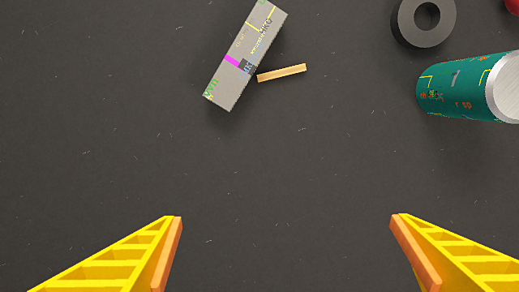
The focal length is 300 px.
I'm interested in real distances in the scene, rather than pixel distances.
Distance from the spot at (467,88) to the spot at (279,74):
19.4 cm
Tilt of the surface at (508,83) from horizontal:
0°
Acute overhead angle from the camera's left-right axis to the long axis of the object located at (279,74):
14°
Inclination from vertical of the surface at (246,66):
90°
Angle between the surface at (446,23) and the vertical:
90°
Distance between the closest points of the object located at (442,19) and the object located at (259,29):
13.2 cm
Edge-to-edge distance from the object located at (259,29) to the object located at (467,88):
18.3 cm
